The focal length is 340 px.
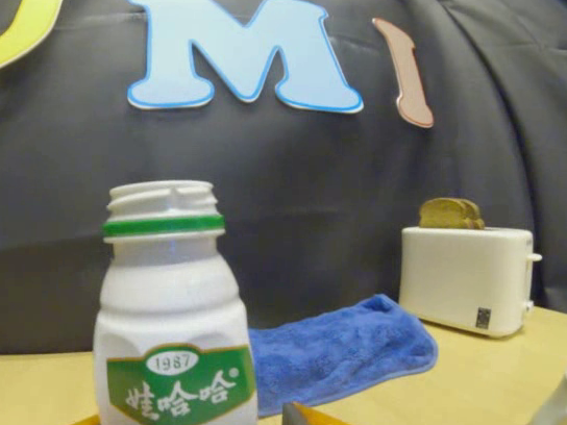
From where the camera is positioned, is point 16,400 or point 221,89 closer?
point 16,400

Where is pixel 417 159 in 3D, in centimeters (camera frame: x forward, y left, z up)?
(64.3, -27.7, 12.9)

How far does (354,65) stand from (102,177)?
50.2cm

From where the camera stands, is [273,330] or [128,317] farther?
[273,330]

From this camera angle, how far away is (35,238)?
0.352 meters

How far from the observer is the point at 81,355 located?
1.212 feet

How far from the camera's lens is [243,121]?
0.473 meters

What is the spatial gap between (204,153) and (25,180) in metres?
0.248

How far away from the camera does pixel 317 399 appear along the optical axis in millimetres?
282

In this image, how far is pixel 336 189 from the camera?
1.774ft

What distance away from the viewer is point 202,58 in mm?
450

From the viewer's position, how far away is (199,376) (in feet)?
0.263

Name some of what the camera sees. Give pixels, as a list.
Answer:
- water bottle (174,378)

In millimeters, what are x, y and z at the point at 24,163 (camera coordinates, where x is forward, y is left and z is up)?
(346, 329, 93)

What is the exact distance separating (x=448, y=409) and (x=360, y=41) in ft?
2.298

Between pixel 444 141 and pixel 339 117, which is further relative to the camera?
pixel 444 141

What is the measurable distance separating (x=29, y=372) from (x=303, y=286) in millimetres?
427

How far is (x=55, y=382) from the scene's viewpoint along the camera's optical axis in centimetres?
28.0
